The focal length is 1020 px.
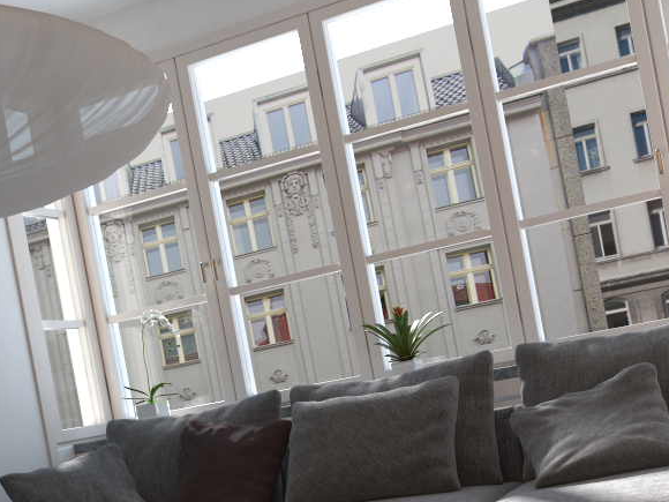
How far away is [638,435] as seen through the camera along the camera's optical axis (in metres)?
2.98

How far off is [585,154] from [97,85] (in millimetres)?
58649

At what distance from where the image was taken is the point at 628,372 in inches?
127

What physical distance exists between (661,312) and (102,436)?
180ft

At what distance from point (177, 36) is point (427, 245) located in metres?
1.56

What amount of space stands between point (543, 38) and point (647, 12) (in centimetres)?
5673

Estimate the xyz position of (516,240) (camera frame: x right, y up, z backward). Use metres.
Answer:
(0.74, 0.04, -4.17)

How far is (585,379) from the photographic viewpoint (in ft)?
11.0

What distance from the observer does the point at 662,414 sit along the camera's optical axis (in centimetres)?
308

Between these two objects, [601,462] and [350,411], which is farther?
[350,411]

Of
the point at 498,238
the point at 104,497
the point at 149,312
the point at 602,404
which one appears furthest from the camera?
the point at 149,312

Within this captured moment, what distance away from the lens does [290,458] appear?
143 inches

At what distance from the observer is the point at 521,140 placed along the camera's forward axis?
2339 inches

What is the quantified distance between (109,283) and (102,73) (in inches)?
1602

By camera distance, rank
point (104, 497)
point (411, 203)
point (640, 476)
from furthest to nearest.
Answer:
point (411, 203) → point (104, 497) → point (640, 476)

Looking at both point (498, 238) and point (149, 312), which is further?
point (149, 312)

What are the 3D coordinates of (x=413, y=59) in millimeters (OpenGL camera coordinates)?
(4721, 11207, -62197)

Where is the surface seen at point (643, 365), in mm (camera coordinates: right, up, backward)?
(994, -364, -3229)

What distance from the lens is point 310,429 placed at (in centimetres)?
363

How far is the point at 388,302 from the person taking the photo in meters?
62.8

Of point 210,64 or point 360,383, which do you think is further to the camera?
point 210,64

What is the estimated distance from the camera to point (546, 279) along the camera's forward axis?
2304 inches

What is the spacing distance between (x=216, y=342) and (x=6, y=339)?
2.98ft
